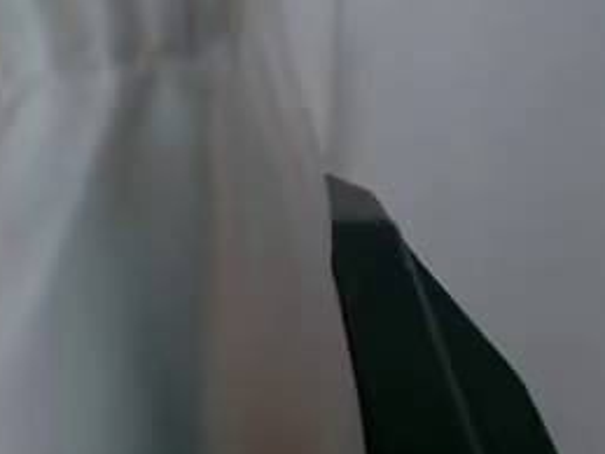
**I want to know how far point column 103, row 326 is from the camera. Give it in m. Return JSON.**
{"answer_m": 0.072}

**I want to know how far point column 456, row 45 is from the camera. Give it in m. Return JSON.**
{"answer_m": 0.188}

**I want to know how far point column 379, row 216 is from the camera. Give it in m. Return JSON.**
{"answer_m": 0.085}

**I want to know how far point column 143, row 422 is from the camera. Give it in m. Return JSON.**
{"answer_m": 0.070}

**I want to know how far point column 174, row 448 is from the camera. Give it in m. Return JSON.**
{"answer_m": 0.070}

**I want to know how far point column 61, row 377 is from the camera. Give it in m. Return JSON.**
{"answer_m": 0.069}

**If I drew a straight line from point column 174, row 448 to point column 38, row 235, how long would it be in m? Return JSON.**
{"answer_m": 0.020}

**What distance is point column 38, row 235 from the camera at in m? Return JSON.**
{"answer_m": 0.073}

